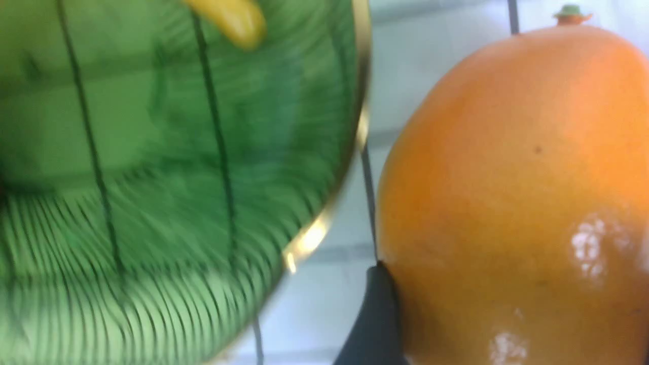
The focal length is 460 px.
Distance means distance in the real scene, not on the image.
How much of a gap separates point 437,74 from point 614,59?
58mm

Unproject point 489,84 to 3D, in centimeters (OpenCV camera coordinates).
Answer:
(3.2, -2.2, 9.7)

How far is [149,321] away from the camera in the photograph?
0.181 metres

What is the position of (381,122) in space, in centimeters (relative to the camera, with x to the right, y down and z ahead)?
(1.5, -2.2, 15.0)

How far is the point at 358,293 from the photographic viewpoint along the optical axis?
16.4 cm

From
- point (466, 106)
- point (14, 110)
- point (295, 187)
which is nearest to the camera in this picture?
point (466, 106)

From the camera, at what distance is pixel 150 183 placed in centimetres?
17.1

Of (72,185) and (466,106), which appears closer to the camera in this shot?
(466,106)

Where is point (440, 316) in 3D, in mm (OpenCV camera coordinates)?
(22, 26, 96)

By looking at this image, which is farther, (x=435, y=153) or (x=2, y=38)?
(x=2, y=38)

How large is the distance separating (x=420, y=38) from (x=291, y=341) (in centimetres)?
11.6

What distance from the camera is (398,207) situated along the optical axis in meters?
0.106

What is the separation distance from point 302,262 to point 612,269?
0.337 feet

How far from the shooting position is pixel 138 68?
16.3 centimetres

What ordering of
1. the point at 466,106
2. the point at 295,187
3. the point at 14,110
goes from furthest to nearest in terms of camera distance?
the point at 14,110
the point at 295,187
the point at 466,106

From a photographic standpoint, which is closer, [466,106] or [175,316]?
[466,106]

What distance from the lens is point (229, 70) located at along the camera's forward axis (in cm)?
15.6

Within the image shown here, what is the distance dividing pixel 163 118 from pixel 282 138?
47mm

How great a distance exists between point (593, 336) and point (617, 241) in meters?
0.018

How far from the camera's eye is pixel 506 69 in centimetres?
9.6

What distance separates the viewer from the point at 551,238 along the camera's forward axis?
8.6cm

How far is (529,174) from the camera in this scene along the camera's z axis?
88mm

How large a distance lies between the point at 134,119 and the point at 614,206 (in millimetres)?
152
